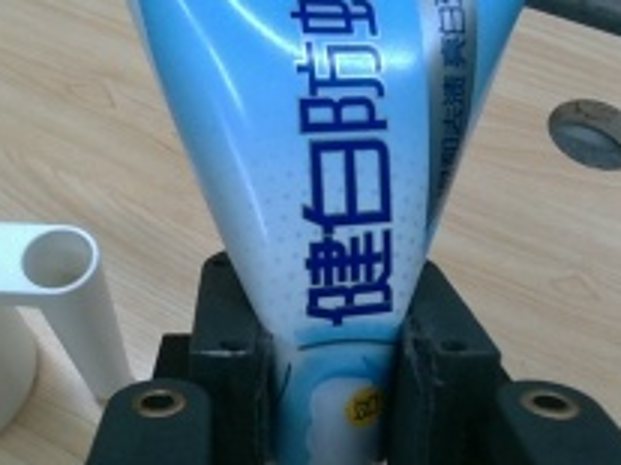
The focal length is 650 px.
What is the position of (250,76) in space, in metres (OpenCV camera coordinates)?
(-0.007, -0.017, 0.073)

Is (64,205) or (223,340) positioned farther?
(64,205)

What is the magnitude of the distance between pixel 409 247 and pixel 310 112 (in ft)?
0.066

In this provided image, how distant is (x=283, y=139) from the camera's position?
7.4 cm

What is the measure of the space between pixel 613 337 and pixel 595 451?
0.812 ft

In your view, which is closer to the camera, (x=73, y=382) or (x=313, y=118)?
(x=313, y=118)

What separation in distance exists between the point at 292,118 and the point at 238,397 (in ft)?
0.107

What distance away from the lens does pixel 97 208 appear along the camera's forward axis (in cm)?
30.4

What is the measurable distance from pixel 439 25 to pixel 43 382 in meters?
0.231

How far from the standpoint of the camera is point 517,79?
376mm

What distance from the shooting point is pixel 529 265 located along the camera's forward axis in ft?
1.004

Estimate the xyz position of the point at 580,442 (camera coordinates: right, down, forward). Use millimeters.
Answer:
(26, 21, 65)

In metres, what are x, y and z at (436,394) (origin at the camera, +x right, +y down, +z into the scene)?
(0.014, 0.018, 0.074)

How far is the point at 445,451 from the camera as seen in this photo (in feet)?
0.251

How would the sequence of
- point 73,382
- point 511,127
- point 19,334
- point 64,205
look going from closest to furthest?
1. point 19,334
2. point 73,382
3. point 64,205
4. point 511,127

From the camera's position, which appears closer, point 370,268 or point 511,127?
point 370,268

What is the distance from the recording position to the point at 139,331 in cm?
27.0

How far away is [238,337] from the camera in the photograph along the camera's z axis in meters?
0.077

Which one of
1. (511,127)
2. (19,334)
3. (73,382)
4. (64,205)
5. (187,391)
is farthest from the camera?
(511,127)

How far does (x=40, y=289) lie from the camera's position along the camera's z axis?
168 mm

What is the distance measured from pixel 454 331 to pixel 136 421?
0.038 meters

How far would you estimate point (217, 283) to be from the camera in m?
0.090

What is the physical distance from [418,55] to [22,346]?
208mm
